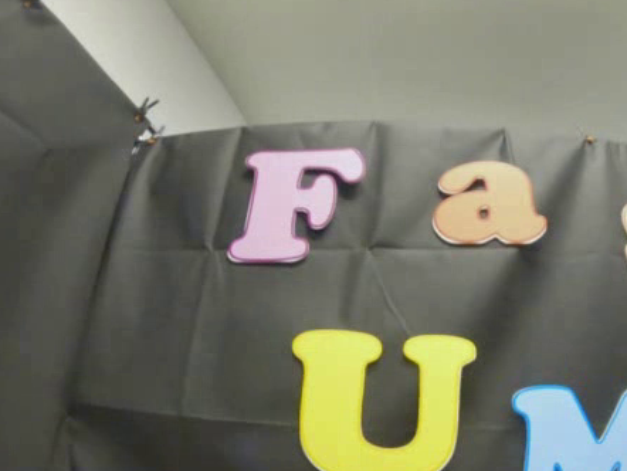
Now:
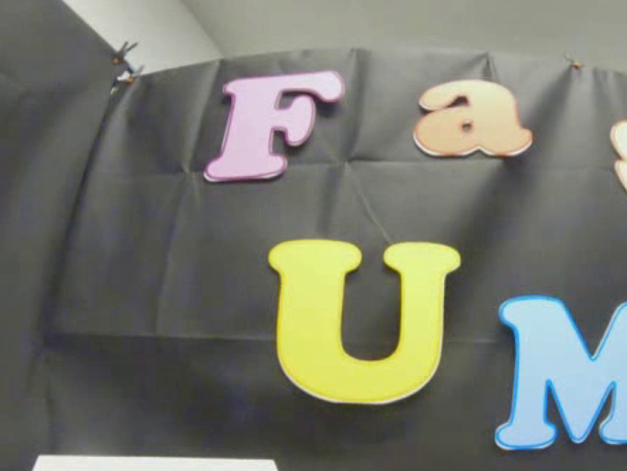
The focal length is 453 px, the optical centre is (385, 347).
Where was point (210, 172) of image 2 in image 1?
[234, 252]
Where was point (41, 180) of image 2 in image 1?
[65, 248]
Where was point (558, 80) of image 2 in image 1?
[572, 158]
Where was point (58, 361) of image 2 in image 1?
[82, 429]
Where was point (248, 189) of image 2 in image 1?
[272, 272]
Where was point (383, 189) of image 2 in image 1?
[403, 278]
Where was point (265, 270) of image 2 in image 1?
[289, 358]
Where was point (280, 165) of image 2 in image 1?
[302, 249]
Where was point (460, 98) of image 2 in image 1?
[477, 181]
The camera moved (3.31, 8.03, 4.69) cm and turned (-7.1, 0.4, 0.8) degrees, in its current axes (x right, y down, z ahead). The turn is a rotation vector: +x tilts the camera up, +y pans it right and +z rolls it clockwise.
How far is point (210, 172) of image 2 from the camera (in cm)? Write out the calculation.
In image 1: (234, 252)
Lens distortion: too large to triangulate
Depth by eye ≈ 88.7 cm
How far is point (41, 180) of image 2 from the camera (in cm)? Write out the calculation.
In image 1: (65, 248)
Lens distortion: too large to triangulate
Depth by eye ≈ 73.0 cm
